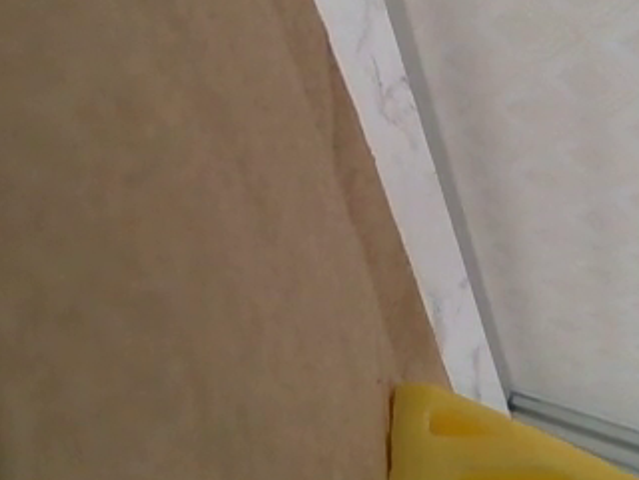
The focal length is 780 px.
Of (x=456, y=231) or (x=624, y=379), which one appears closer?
(x=456, y=231)

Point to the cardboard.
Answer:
(40, 107)

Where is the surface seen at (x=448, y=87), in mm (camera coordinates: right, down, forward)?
(80, -94, 474)

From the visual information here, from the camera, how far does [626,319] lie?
589mm

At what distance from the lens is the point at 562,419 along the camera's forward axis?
76.0cm

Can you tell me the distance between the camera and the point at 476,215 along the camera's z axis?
0.577 metres

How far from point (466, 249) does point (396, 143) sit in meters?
0.204

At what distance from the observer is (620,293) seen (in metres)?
0.564

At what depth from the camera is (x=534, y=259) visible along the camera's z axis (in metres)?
0.587

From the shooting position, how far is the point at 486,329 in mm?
699

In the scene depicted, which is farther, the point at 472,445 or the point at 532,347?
the point at 532,347

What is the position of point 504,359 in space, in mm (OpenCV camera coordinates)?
(180, 115, 759)

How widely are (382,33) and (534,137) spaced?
138 mm

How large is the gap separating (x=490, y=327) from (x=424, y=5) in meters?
0.359

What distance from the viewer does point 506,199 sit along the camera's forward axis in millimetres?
543

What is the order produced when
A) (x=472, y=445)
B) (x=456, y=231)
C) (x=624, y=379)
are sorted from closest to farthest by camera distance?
(x=472, y=445), (x=456, y=231), (x=624, y=379)

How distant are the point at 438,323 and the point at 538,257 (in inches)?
4.10

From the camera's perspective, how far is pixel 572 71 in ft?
1.340
